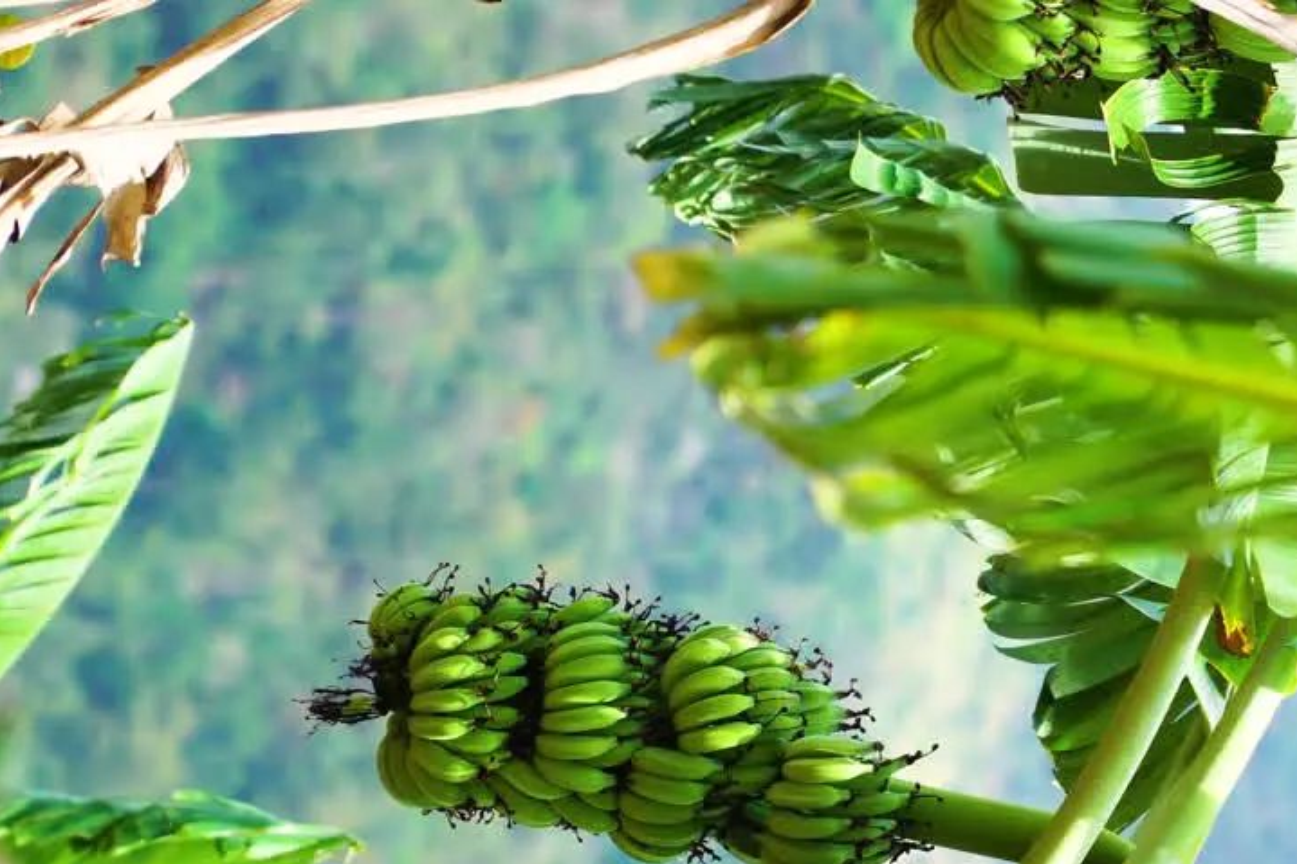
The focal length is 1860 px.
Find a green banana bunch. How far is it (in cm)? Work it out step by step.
Position in the image: (621, 731)
Edges: (358, 662), (906, 799)
Size in pixels = sqrt((906 - 358)^2 + (799 - 662)^2) = 565 px
True size: about 72.4 cm
Depth = focal length * true size / size in pixels = 1860 * 72.4 / 565 = 238.3 cm
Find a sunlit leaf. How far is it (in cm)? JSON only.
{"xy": [15, 527], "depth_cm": 279.1}
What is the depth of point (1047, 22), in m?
2.357
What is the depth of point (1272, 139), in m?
2.341
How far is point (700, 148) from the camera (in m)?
2.913
